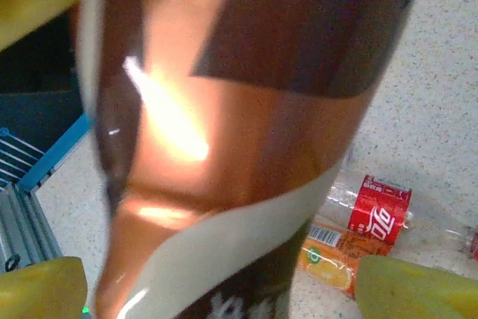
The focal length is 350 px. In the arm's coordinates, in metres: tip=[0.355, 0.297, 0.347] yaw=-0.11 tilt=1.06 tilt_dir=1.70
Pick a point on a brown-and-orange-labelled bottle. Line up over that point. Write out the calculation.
Brown-and-orange-labelled bottle: at (237, 52)
Going straight down, the gripper lands at: (219, 273)
Error right in the picture ~ 0.027 m
Error up in the picture ~ 0.018 m
Picture right, in the arm's axes = (cos(yaw), sin(yaw)) = (cos(-0.11), sin(-0.11)) = (0.994, -0.110)
Picture up, in the arm's axes = (-sin(yaw), cos(yaw)) = (0.110, 0.994)
Move = error right * picture right + error up * picture up = 0.027 * (0.994, -0.110) + 0.018 * (0.110, 0.994) = (0.029, 0.015) m
New position = tip + move = (0.355, 0.297) + (0.029, 0.015) = (0.384, 0.312) m
Distance to move = sqrt(0.029**2 + 0.015**2) = 0.033 m
Lined up before the move (within 0.02 m)? 0.033 >= 0.02, so no
